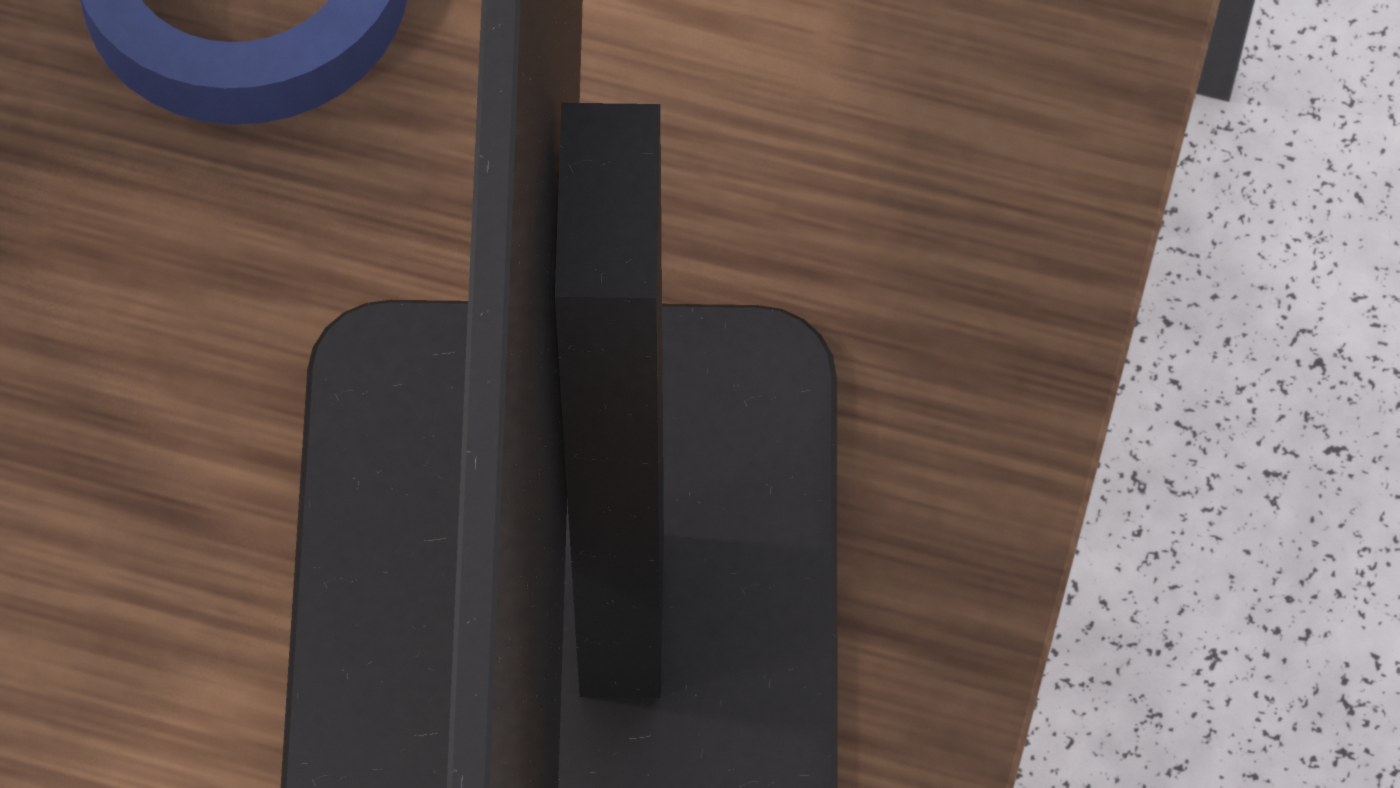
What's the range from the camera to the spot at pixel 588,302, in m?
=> 1.0 m from the camera.
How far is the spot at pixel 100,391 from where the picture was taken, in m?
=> It's roughly 1.3 m from the lens.
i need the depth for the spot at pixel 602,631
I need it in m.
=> Roughly 1.2 m from the viewpoint.
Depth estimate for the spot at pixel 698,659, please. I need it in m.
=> Approximately 1.2 m.
